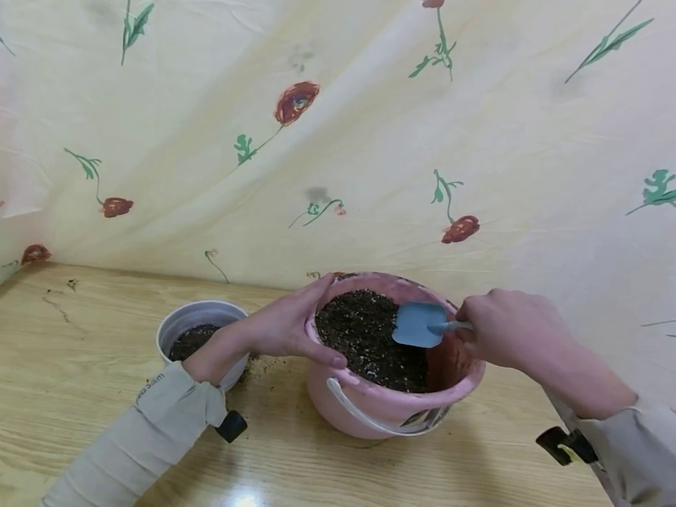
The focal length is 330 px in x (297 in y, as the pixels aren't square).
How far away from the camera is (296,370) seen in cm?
54.5

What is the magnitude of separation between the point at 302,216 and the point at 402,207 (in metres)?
0.171

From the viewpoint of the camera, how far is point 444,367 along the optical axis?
0.470 metres

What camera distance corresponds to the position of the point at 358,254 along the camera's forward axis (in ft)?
2.152

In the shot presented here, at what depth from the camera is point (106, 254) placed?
625mm

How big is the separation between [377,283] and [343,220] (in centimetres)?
15.5

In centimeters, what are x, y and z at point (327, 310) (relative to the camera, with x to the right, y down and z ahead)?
(-1.6, 9.0, 47.5)

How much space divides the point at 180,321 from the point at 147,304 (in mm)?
179

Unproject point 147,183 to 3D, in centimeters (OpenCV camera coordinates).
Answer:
(-32.8, -13.5, 53.7)

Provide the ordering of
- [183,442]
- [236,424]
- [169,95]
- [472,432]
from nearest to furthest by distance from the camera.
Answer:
[183,442] < [236,424] < [169,95] < [472,432]

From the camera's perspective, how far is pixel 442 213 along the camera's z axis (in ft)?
1.961

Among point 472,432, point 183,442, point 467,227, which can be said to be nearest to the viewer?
point 183,442

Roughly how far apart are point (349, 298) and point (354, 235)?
0.560 feet

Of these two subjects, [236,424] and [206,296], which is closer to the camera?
[236,424]

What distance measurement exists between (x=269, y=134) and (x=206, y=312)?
1.031 ft

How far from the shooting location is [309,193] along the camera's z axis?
1.835 feet

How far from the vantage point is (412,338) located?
0.486 meters

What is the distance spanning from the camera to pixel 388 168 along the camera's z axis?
0.538 metres

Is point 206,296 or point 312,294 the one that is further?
point 206,296

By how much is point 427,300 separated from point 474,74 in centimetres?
33.8

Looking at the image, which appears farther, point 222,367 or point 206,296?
point 206,296

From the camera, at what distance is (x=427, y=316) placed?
19.45 inches

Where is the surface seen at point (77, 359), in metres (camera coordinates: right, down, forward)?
(-0.411, 0.186, 0.475)
